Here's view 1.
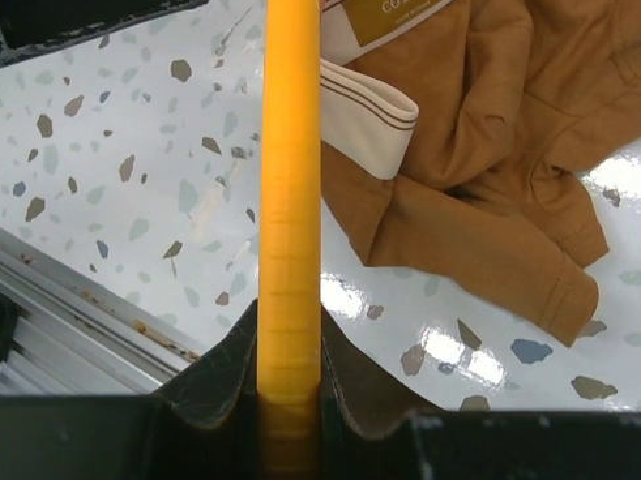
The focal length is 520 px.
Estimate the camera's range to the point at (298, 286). 8.8 cm.
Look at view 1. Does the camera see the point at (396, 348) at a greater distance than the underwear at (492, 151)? Yep.
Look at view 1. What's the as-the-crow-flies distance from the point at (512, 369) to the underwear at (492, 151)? 11.3 cm.
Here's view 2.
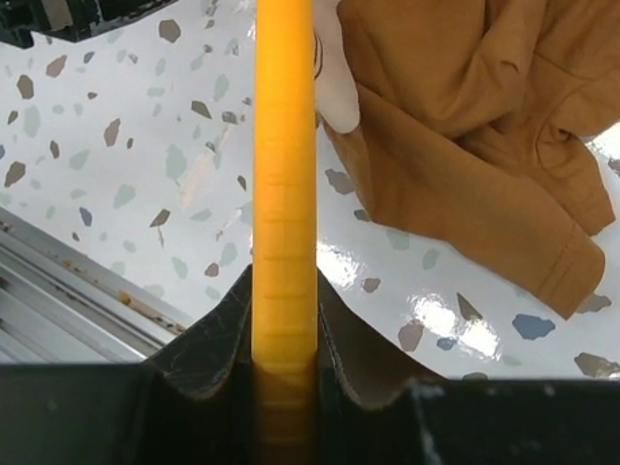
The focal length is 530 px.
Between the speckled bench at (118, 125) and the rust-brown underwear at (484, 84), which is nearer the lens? The rust-brown underwear.
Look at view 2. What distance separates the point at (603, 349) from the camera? 25.5 cm.
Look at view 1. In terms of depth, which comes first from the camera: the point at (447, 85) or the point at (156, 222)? The point at (447, 85).
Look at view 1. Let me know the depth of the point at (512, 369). 26.9 cm.
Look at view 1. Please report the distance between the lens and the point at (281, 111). 9.4 cm.
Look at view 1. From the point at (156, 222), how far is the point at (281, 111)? 28.4 cm.
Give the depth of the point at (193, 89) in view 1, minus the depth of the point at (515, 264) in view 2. 9.2 cm.
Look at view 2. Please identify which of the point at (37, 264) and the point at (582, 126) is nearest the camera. The point at (582, 126).
